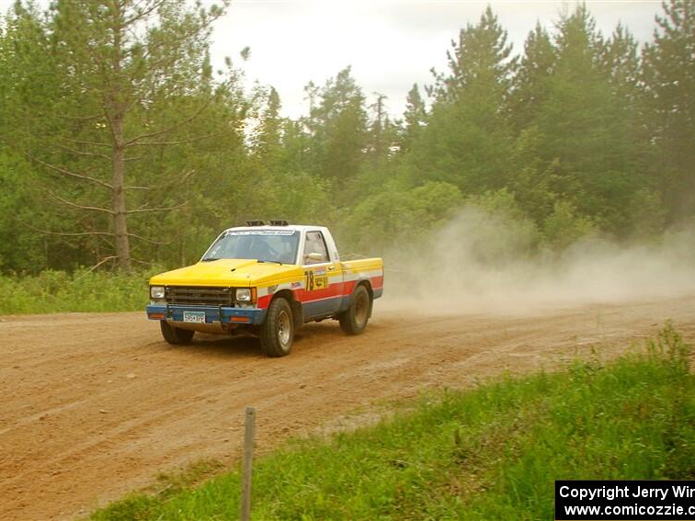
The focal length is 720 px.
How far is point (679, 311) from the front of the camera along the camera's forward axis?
1510 cm

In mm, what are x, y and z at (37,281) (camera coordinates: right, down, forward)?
(-7835, 534, 18088)

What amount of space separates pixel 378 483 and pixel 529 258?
24557 mm

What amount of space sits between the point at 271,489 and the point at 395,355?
17.5 feet

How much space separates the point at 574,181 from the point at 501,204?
10.8m

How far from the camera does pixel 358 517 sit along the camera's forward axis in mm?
4975

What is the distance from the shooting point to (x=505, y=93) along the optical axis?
4570 cm

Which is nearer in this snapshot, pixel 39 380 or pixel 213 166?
pixel 39 380

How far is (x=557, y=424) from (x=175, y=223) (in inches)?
735

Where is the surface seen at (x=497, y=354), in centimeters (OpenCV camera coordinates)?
(221, 138, 1068)

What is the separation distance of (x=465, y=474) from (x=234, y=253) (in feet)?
21.9

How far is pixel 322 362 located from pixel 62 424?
379cm

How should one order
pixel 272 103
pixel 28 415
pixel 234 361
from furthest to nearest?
pixel 272 103 > pixel 234 361 > pixel 28 415

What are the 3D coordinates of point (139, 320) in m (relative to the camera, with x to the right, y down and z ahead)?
(-4.02, 1.15, 13.88)

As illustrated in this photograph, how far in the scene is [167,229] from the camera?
2338 centimetres

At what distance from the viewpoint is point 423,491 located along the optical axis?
5277 mm

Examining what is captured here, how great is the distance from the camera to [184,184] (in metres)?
22.6

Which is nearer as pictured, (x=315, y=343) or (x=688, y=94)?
(x=315, y=343)

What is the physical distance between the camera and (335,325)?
13.8 m

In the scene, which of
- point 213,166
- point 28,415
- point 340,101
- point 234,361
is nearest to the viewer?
point 28,415

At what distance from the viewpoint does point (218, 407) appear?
7.98 metres

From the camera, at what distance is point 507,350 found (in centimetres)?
1094

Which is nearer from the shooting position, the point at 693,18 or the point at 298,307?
the point at 298,307
